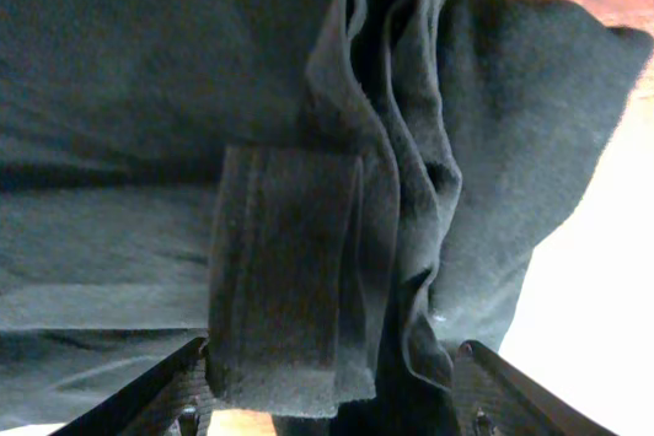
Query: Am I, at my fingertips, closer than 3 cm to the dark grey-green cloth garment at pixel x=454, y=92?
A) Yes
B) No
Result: B
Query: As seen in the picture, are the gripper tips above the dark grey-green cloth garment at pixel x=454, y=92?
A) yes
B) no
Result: B
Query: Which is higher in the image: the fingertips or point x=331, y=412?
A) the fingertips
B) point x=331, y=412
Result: A
